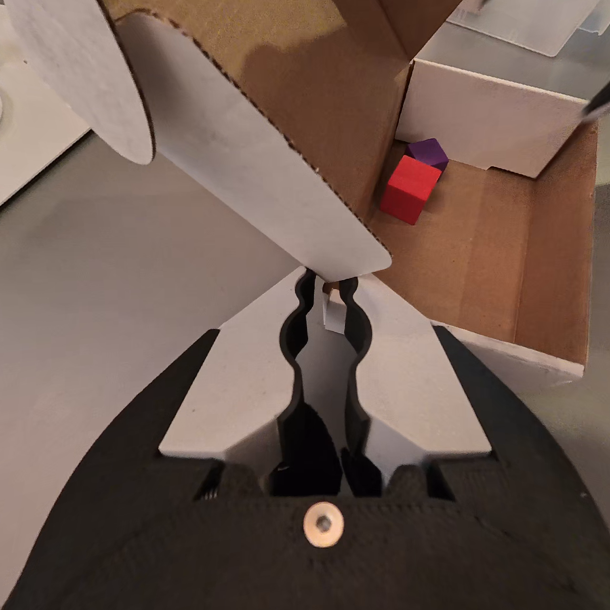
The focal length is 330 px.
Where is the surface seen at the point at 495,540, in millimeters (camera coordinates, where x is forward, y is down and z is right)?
(46, 34, 28)

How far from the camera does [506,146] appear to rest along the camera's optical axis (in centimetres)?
19.7

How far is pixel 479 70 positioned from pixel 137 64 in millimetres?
298

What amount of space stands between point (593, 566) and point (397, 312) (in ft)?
0.215

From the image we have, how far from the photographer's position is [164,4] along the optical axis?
9.2 cm

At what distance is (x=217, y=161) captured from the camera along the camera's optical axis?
0.079 m

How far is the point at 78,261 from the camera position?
0.199 meters

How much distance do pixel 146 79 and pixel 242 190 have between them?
0.096 ft

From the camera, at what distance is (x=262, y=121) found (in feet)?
0.208

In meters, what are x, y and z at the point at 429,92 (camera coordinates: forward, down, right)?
(0.189, -0.129, 0.076)

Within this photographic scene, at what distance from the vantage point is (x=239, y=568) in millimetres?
46

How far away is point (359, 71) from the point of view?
5.89 inches

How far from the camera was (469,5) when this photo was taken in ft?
0.837

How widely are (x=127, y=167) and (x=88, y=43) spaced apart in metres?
0.186

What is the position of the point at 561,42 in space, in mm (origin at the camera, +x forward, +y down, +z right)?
(244, -214, 209)

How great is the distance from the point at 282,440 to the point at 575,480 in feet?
0.182

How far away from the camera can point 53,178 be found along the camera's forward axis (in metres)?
0.219

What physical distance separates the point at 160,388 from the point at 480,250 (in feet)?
0.631
